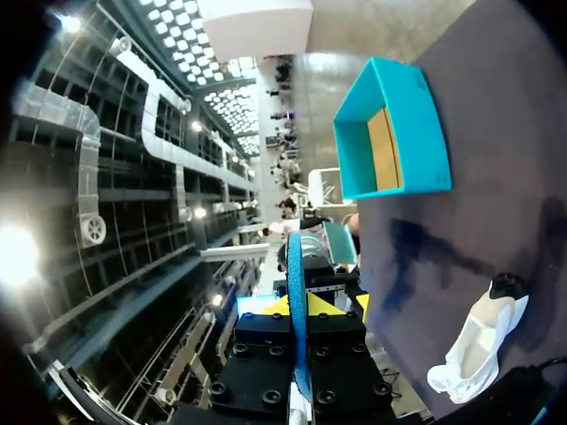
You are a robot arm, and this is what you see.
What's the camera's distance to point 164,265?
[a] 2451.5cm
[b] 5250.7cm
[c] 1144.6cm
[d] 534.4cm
d

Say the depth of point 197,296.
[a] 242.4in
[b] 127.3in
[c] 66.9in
a

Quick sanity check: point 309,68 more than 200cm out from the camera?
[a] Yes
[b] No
a

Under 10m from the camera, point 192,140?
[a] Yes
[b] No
a

